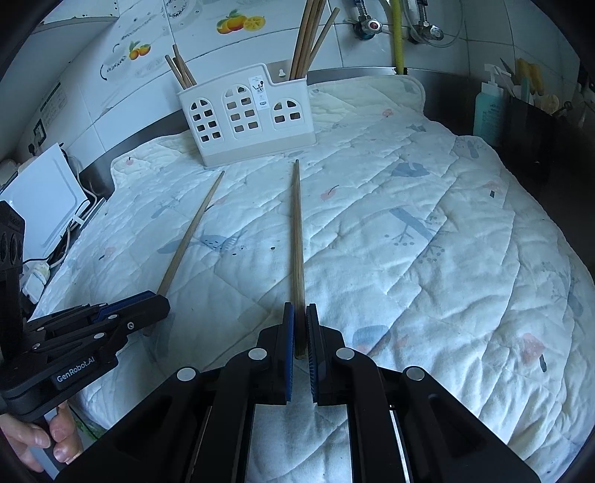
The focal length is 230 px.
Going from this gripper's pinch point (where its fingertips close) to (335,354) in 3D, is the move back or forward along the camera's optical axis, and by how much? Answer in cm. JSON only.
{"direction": "back", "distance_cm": 5.4}

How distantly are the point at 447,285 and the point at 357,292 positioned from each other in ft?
0.194

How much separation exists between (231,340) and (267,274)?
0.053m

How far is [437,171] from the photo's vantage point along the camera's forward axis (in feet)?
0.676

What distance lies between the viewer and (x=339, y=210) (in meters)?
0.190

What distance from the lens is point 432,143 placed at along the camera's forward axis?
0.260m

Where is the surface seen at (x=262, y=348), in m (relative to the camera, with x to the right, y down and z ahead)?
(-0.013, 0.037, 0.083)

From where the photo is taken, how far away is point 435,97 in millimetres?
347

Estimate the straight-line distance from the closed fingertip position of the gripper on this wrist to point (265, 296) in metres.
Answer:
0.028

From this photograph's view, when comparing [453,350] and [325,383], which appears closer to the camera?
[325,383]

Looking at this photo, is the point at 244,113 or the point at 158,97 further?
the point at 158,97

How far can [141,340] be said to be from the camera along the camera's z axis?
5.34 inches

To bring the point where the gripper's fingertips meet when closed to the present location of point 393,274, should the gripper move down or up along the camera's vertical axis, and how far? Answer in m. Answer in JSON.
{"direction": "up", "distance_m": 0.022}

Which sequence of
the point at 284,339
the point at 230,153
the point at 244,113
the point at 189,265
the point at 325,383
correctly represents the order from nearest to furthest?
the point at 325,383
the point at 284,339
the point at 189,265
the point at 244,113
the point at 230,153

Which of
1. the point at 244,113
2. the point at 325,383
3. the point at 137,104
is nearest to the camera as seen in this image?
the point at 325,383

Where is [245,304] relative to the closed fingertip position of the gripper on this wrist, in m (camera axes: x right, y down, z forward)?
(-0.035, -0.002, 0.015)

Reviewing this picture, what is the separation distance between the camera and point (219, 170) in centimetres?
32.2

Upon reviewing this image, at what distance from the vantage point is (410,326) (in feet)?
0.359

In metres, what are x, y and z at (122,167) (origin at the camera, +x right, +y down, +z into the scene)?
(-0.462, -0.225, 0.445)

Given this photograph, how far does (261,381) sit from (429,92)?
565 mm

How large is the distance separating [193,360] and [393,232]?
16.3 centimetres

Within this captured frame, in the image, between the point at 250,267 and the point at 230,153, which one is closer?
the point at 250,267

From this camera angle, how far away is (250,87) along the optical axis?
0.810 feet

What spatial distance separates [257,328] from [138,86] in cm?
60.0

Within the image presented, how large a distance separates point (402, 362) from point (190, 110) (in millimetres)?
388

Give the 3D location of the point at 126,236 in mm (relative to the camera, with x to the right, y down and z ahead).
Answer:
(-237, -23, 254)

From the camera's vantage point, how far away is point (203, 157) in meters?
0.334
